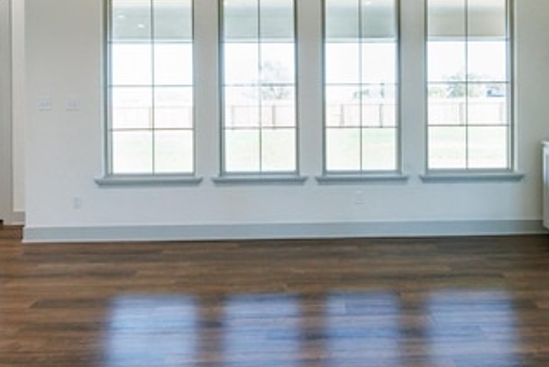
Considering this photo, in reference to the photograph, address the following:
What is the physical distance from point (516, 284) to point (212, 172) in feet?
9.68

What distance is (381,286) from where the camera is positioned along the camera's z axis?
3975 mm

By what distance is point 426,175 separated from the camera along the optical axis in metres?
5.20

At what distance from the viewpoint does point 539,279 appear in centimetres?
394

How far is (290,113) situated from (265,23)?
919 mm

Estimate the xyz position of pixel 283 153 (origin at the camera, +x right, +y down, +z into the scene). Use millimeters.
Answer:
(105, -313, 5410)

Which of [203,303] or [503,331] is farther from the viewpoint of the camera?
[203,303]

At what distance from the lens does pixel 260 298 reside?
3871 millimetres

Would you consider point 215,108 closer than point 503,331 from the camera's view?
No

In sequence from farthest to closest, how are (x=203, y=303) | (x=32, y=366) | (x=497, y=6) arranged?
(x=497, y=6)
(x=203, y=303)
(x=32, y=366)

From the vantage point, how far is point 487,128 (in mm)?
5186

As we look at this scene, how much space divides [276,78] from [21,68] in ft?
9.51

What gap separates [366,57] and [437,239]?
6.20 ft

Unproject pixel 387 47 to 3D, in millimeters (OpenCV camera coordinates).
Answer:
(1119, -1345, 5155)

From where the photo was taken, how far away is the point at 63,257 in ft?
16.8

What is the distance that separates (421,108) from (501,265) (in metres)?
1.69

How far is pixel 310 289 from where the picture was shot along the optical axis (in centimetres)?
398

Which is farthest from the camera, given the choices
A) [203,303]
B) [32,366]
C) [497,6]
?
[497,6]

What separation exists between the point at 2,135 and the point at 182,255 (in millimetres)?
2733

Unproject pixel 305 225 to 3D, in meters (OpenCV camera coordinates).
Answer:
(0.33, 0.40, 5.40)

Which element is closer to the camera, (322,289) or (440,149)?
(322,289)

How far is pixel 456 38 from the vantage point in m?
5.09

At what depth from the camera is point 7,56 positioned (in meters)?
6.19
